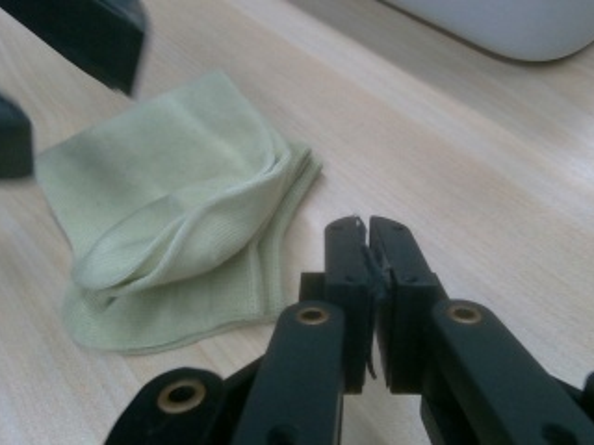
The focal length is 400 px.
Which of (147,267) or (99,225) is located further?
(99,225)

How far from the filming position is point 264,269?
13.0 cm

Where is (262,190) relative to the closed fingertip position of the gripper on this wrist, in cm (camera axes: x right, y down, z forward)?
(-2.7, -1.7, 1.5)

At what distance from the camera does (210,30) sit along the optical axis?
0.726ft

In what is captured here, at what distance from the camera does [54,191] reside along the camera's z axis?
17.6 cm

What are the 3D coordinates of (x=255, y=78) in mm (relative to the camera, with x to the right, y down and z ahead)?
(-20, -69, 195)

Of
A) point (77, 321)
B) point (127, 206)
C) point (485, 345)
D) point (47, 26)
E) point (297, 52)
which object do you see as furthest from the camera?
point (297, 52)

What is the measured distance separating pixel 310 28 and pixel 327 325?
0.187 metres

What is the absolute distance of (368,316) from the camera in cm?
7.2

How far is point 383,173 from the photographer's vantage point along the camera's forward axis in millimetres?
155

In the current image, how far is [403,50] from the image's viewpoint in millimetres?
189

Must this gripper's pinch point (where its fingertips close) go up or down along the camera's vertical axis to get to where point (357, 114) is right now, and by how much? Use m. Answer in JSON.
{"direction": "up", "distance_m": 0.053}

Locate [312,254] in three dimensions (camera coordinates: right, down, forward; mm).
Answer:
(6, 11, 142)

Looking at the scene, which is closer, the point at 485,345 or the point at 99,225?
the point at 485,345

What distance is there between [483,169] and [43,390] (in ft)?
0.554

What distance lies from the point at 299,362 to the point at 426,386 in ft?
0.092

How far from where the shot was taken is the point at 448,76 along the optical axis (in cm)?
17.6

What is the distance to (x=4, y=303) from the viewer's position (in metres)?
0.153

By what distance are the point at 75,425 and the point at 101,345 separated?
24mm

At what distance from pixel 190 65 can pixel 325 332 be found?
18.5cm

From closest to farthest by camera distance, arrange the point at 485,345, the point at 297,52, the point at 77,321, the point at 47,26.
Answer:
1. the point at 485,345
2. the point at 47,26
3. the point at 77,321
4. the point at 297,52

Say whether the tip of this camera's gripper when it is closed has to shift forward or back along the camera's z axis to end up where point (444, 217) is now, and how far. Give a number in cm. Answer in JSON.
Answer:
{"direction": "forward", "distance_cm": 3.0}

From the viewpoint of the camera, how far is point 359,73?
186mm

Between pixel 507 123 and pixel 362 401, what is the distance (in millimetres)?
122

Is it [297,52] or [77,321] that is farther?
[297,52]

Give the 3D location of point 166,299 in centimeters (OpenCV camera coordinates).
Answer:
(-4.4, 2.6, 13.9)

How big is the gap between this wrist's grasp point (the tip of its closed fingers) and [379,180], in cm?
5.0
